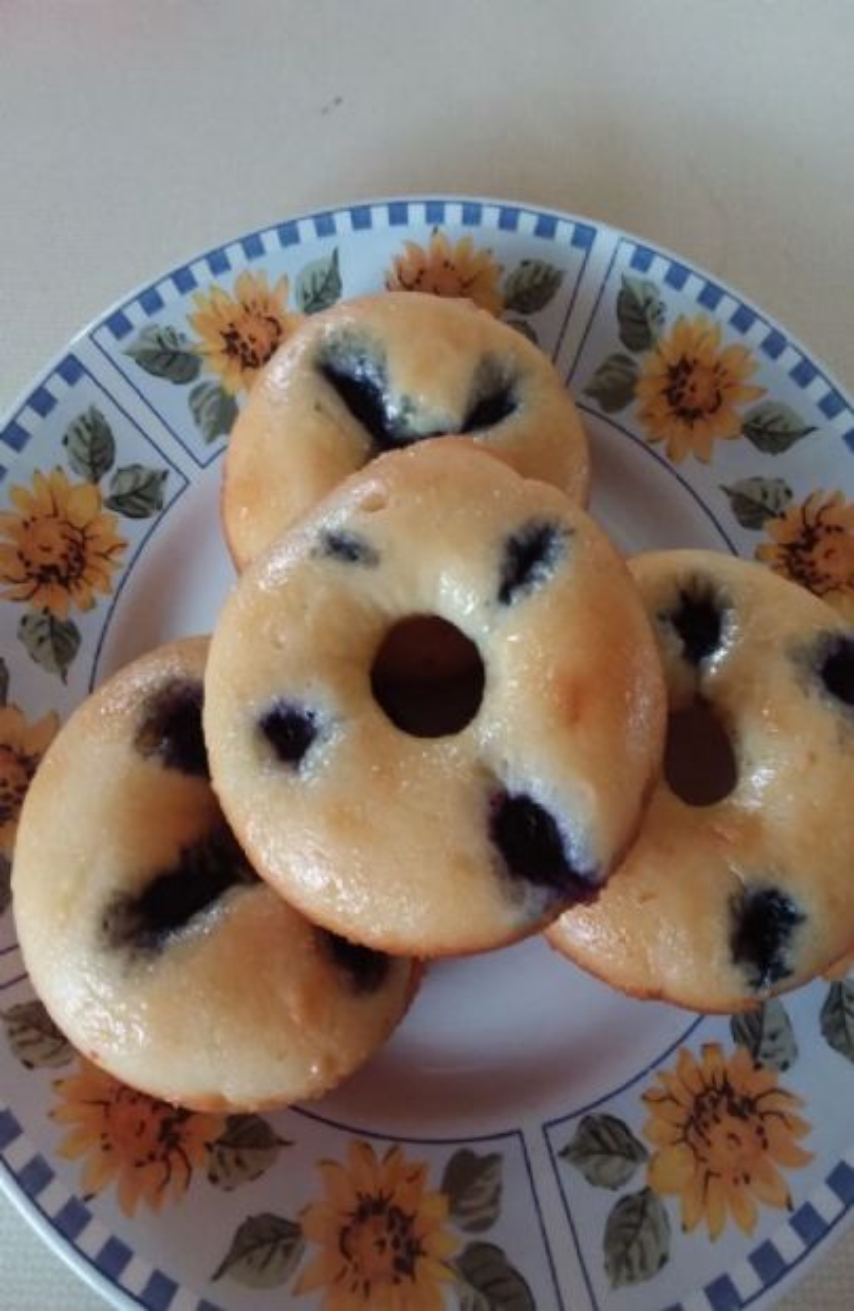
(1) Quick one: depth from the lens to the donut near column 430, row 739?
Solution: 31 centimetres.
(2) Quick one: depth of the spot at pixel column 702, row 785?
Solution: 33 centimetres.
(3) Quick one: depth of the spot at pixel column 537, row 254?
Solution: 39 centimetres.
